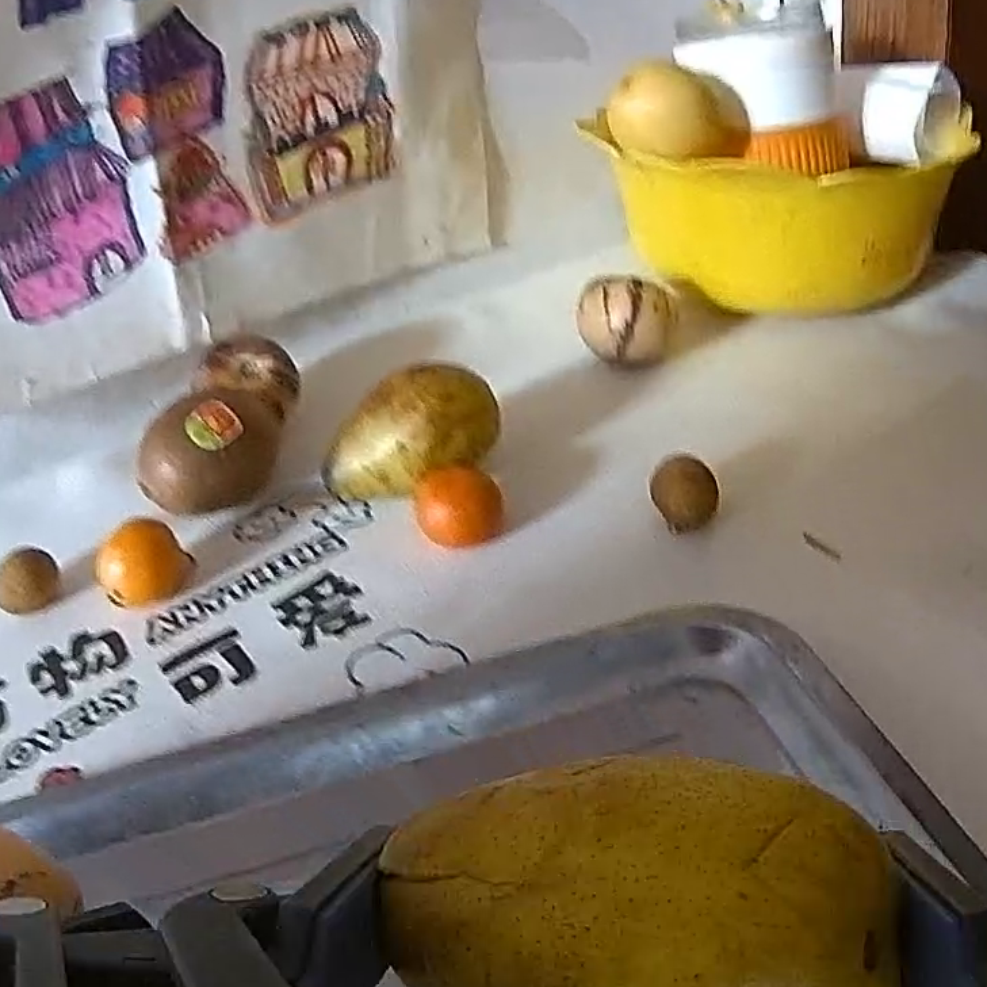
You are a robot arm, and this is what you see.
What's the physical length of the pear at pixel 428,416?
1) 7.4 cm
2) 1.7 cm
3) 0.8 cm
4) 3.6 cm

1)

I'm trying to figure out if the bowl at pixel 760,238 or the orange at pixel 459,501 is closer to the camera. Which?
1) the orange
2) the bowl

1)

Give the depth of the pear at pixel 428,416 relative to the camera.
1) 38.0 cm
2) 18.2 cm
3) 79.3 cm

1)

